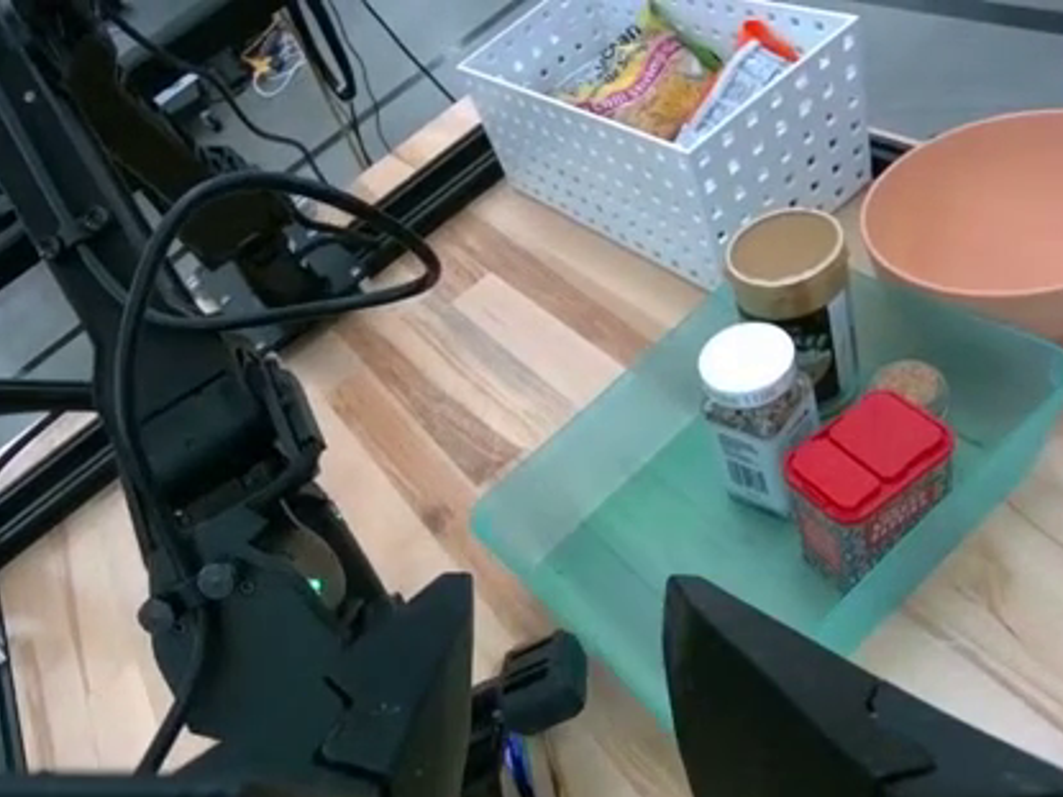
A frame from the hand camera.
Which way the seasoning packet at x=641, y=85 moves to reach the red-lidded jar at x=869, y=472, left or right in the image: right.
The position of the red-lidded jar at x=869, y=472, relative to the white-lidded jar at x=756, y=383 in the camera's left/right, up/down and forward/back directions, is 1.7 inches to the right, 1.6 inches down and 0.9 inches back.
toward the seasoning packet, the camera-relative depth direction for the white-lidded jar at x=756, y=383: farther
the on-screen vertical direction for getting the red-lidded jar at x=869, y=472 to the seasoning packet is up
